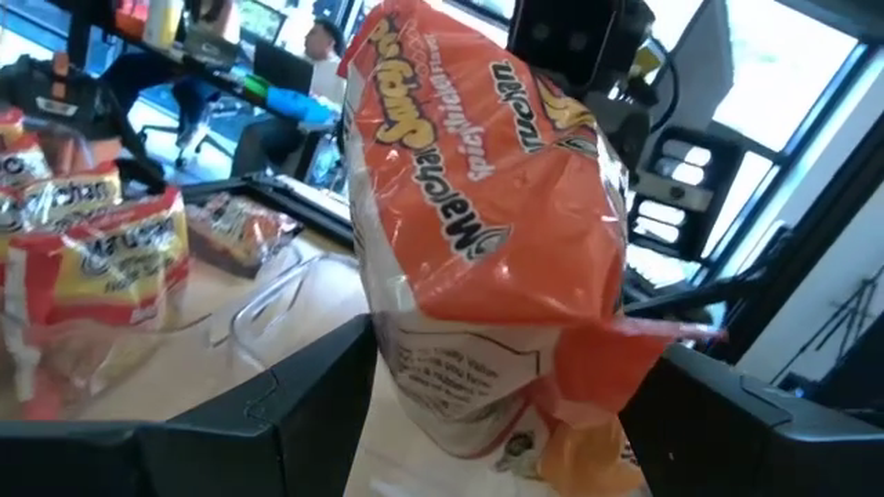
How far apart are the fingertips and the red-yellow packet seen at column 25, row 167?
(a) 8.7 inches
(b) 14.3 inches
(b) 14.3 inches

